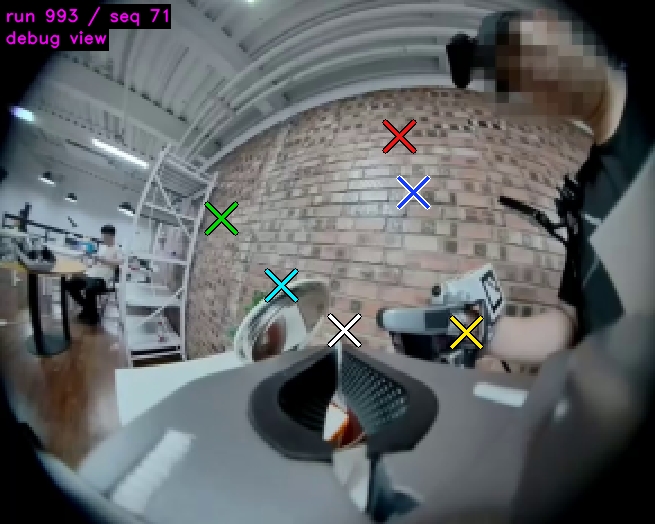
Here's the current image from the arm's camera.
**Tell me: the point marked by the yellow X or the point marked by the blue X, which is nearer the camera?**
Between the point marked by the yellow X and the point marked by the blue X, the one that comes first in depth is the point marked by the yellow X.

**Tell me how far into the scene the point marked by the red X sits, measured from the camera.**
The distance between the camera and the point marked by the red X comes out to 56.0 cm.

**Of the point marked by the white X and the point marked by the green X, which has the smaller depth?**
Of the point marked by the white X and the point marked by the green X, the one in front from the camera's view is the point marked by the white X.

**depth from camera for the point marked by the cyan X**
The distance between the lens and the point marked by the cyan X is 67.1 cm.

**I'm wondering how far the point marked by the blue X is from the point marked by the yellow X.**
The point marked by the yellow X and the point marked by the blue X sit about 50.7 cm from each other.

